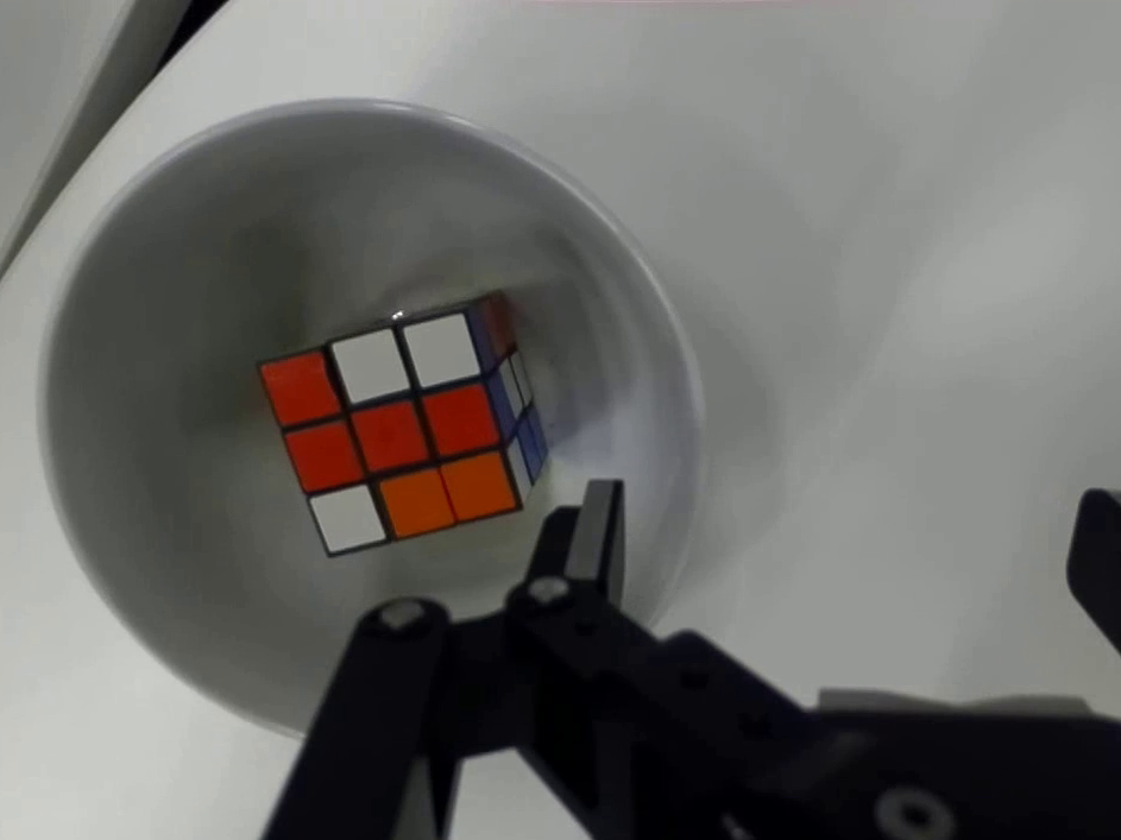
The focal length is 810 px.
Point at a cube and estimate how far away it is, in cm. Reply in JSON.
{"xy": [407, 417], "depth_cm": 20.4}
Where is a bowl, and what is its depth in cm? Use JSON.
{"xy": [332, 215], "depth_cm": 22.8}
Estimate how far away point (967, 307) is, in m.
0.258
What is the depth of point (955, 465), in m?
0.269
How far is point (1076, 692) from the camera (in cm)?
28.6
